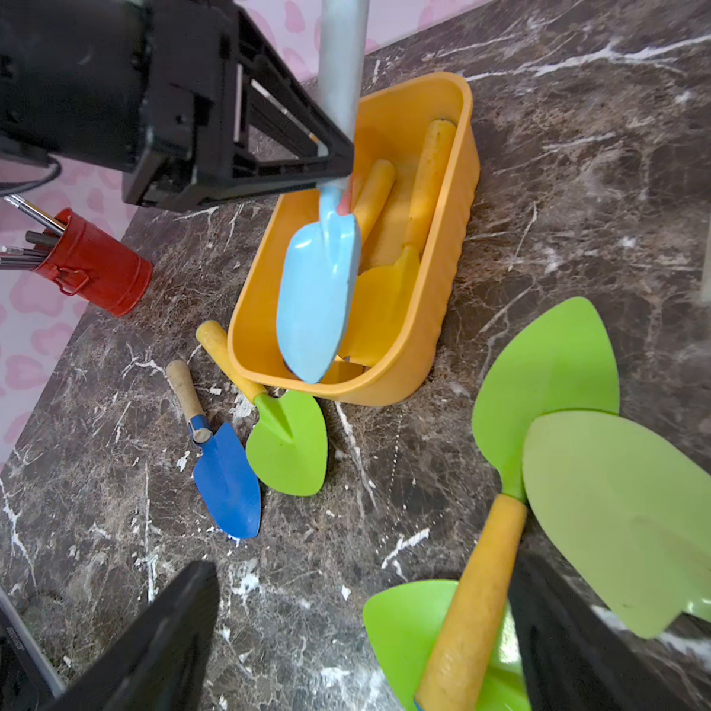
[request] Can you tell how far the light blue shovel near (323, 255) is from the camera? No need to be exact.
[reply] In camera coordinates, the light blue shovel near (323, 255) has a depth of 0.24 m.
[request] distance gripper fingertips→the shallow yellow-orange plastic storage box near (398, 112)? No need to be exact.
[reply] The straight-line distance between the gripper tips and the shallow yellow-orange plastic storage box is 0.34 m.
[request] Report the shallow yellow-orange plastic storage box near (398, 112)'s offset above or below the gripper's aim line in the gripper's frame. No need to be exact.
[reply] The up/down offset of the shallow yellow-orange plastic storage box near (398, 112) from the tool axis, in the gripper's own frame, is 0.11 m up.
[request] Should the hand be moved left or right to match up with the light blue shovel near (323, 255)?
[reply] To bring the tool in line with the light blue shovel near (323, 255), nudge it left.
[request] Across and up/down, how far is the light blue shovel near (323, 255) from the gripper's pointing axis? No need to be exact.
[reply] The in-plane displacement from the gripper axis to the light blue shovel near (323, 255) amounts to 0.02 m left and 0.03 m up.
